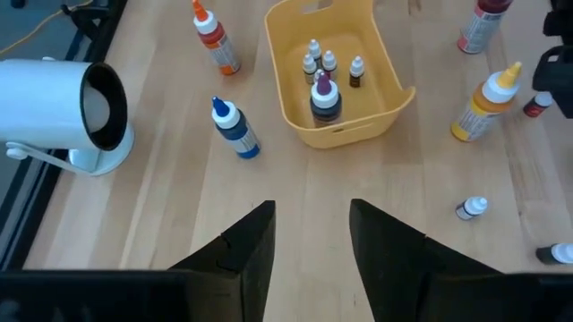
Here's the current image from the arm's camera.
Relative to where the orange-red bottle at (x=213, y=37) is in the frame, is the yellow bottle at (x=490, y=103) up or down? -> Down
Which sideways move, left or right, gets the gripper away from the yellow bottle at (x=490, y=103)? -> Left
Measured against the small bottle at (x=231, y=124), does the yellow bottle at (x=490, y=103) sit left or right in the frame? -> Right
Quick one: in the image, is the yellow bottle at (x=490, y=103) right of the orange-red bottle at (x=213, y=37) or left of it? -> Right
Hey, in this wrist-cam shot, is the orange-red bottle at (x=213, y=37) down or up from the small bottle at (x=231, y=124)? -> Up
